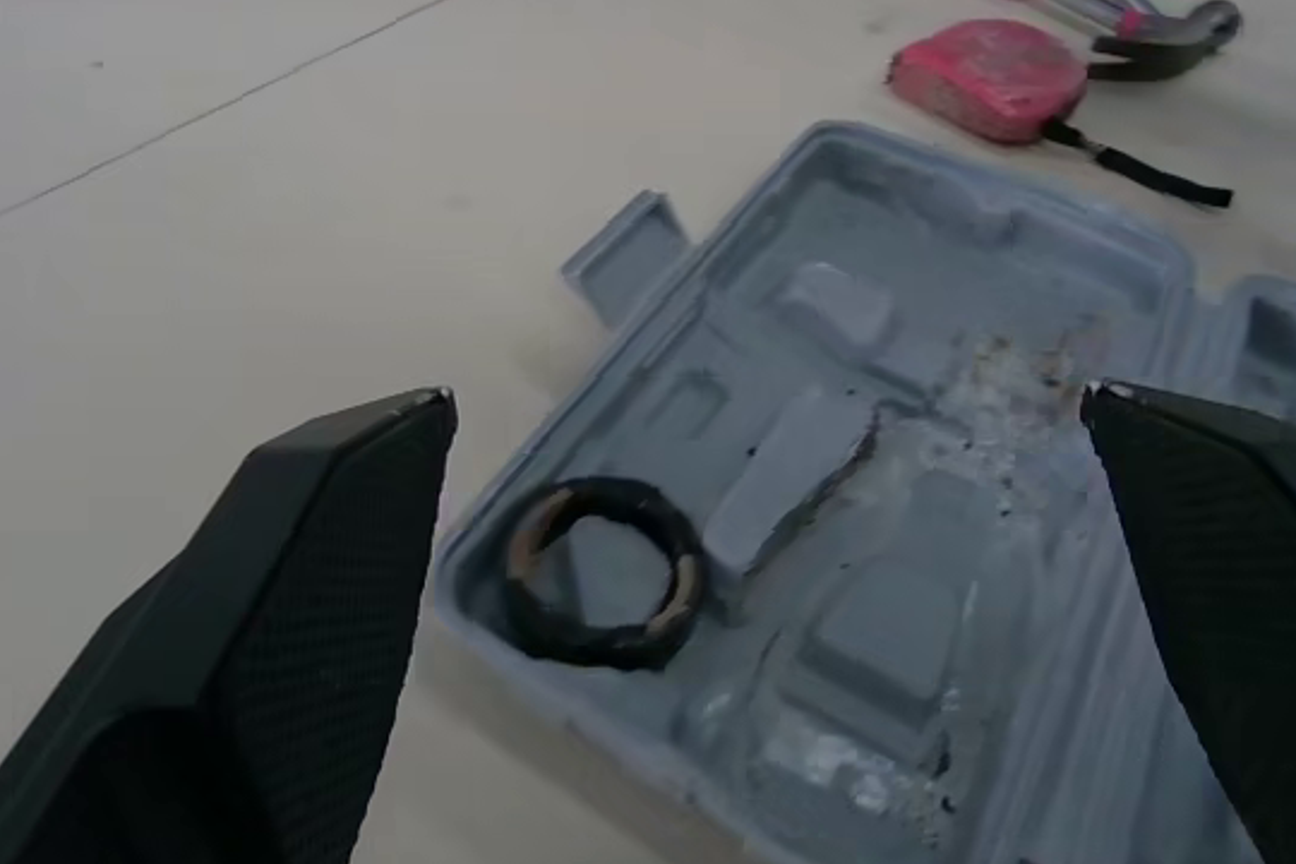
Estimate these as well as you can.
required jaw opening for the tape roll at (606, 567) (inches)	1.6
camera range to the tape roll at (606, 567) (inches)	7.4
